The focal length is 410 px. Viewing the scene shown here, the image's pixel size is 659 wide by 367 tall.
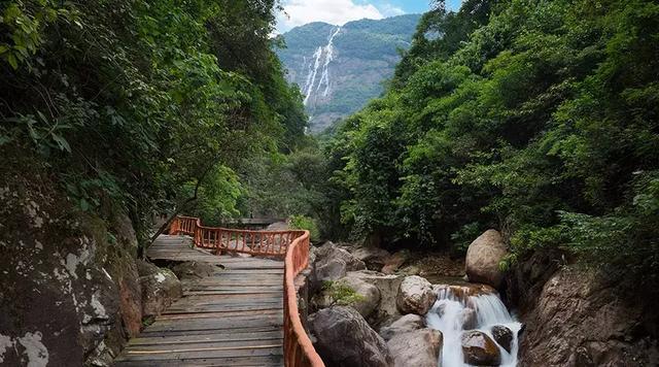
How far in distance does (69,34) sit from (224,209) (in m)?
12.6

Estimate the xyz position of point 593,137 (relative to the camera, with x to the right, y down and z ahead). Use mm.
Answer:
(5150, -893, 7938)

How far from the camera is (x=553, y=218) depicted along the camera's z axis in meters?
9.57

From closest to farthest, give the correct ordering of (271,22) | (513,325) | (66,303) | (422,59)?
1. (66,303)
2. (513,325)
3. (271,22)
4. (422,59)

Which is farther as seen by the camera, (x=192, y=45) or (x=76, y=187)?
(x=192, y=45)

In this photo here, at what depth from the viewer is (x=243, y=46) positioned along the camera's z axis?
18.0m

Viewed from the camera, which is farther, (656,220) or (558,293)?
(558,293)

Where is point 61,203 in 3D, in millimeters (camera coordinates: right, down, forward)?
(-2625, 197, 3984)

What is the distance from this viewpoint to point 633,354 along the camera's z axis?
636 centimetres

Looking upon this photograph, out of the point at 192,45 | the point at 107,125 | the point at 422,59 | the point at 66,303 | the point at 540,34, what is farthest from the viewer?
the point at 422,59

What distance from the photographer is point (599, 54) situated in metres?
10.2

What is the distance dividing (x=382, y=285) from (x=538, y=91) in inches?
305

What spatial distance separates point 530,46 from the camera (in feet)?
43.5

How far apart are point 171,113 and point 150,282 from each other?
317 cm

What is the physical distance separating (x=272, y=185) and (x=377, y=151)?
1357cm

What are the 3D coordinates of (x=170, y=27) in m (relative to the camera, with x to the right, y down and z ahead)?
(-2.54, -2.49, 6.49)

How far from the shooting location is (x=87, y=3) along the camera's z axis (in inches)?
172

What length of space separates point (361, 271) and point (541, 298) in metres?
6.10

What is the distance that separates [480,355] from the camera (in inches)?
349

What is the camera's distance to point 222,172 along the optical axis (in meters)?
12.0

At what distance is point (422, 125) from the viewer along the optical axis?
1836cm

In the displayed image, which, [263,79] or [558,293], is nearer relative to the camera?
[558,293]

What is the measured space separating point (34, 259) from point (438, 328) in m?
8.87
